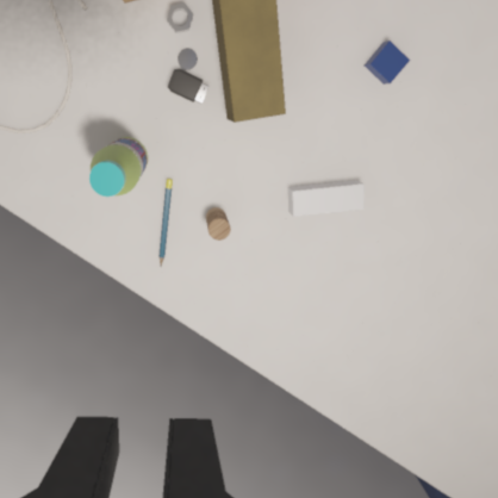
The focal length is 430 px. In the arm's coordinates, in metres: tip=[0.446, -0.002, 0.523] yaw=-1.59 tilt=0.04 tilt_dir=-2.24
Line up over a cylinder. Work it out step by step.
Cylinder: pixel (217, 224)
Where the gripper would land: (176, 162)
Gap right in the image ≈ 0.047 m
Gap up in the image ≈ -0.062 m
Image right, in the arm's axes = (cos(yaw), sin(yaw)) = (cos(-1.59), sin(-1.59)) = (-0.019, -1.000)
Image up, in the arm's axes = (-sin(yaw), cos(yaw)) = (1.000, -0.019)
Move = gap right × image right + gap up × image up = 0.047 × (-0.019, -1.000) + (-0.062) × (1.000, -0.019) = (-0.063, -0.046) m
Target = tip + move = (0.446, -0.002) + (-0.063, -0.046) = (0.383, -0.048) m
Length of the move = √((-0.063)² + (-0.046)²) = 0.078 m
Lined up to begin with (within 0.02 m)? 0.078 ≥ 0.02, so no
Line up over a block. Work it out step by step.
Block: pixel (248, 37)
Where the gripper would land: (176, 162)
Gap right in the image ≈ 0.067 m
Gap up in the image ≈ 0.127 m
Image right, in the arm's axes = (cos(yaw), sin(yaw)) = (cos(-1.59), sin(-1.59)) = (-0.019, -1.000)
Image up, in the arm's axes = (-sin(yaw), cos(yaw)) = (1.000, -0.019)
Move = gap right × image right + gap up × image up = 0.067 × (-0.019, -1.000) + 0.127 × (1.000, -0.019) = (0.126, -0.069) m
Target = tip + move = (0.446, -0.002) + (0.126, -0.069) = (0.572, -0.071) m
Length of the move = √(0.126² + (-0.069)²) = 0.144 m
Lined up to begin with (within 0.02 m)? 0.144 ≥ 0.02, so no
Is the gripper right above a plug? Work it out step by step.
Plug: pixel (187, 86)
Where the gripper would land: (176, 162)
Gap right in the image ≈ 0.011 m
Gap up in the image ≈ 0.085 m
Image right, in the arm's axes = (cos(yaw), sin(yaw)) = (cos(-1.59), sin(-1.59)) = (-0.019, -1.000)
Image up, in the arm's axes = (-sin(yaw), cos(yaw)) = (1.000, -0.019)
Move = gap right × image right + gap up × image up = 0.011 × (-0.019, -1.000) + 0.085 × (1.000, -0.019) = (0.085, -0.013) m
Target = tip + move = (0.446, -0.002) + (0.085, -0.013) = (0.531, -0.015) m
Length of the move = √(0.085² + (-0.013)²) = 0.086 m
Lined up (within 0.02 m)? 0.086 ≥ 0.02, so no
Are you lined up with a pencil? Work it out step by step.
Pencil: pixel (165, 219)
Where the gripper would land: (176, 162)
Gap right in the image ≈ -0.015 m
Gap up in the image ≈ -0.070 m
Image right, in the arm's axes = (cos(yaw), sin(yaw)) = (cos(-1.59), sin(-1.59)) = (-0.019, -1.000)
Image up, in the arm's axes = (-sin(yaw), cos(yaw)) = (1.000, -0.019)
Move = gap right × image right + gap up × image up = -0.015 × (-0.019, -1.000) + (-0.070) × (1.000, -0.019) = (-0.070, 0.016) m
Target = tip + move = (0.446, -0.002) + (-0.070, 0.016) = (0.376, 0.014) m
Length of the move = √((-0.070)² + 0.016²) = 0.072 m
Lined up (within 0.02 m)? 0.072 ≥ 0.02, so no
